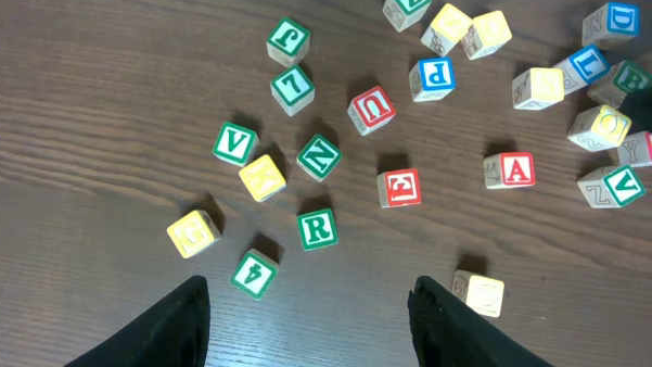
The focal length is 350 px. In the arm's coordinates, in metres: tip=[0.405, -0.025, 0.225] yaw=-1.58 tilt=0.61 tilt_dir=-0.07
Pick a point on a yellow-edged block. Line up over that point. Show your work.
Yellow-edged block: at (259, 175)
Spot straight below the gripper: (294, 248)
Offset right in the image ≈ -0.031 m
Offset up in the image ≈ 0.062 m
Image right, in the arm's axes = (cos(yaw), sin(yaw)) = (cos(-1.58), sin(-1.58)) = (-0.009, -1.000)
Image up, in the arm's axes = (-sin(yaw), cos(yaw)) = (1.000, -0.009)
Move = offset right × image right + offset up × image up = -0.031 × (-0.009, -1.000) + 0.062 × (1.000, -0.009) = (0.062, 0.030) m
Goal = tip + move = (0.405, -0.025) + (0.062, 0.030) = (0.467, 0.005) m
Length of the move = √(0.062² + 0.030²) = 0.069 m
Lined up already (within 0.02 m)? 0.069 ≥ 0.02, so no
